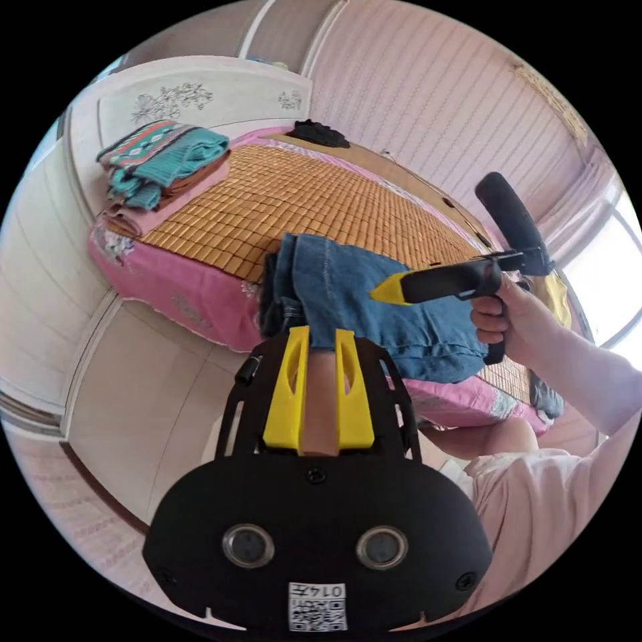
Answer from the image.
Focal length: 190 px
1. Find the depth of pixel (329, 289).
28.6 cm.
2. Pixel (206, 271) is less than 70 cm from camera, true?
Yes.
3. How far is pixel (329, 289) away from pixel (315, 199)?
40.5 cm.
4. Range to pixel (360, 201)?
59.5 cm.
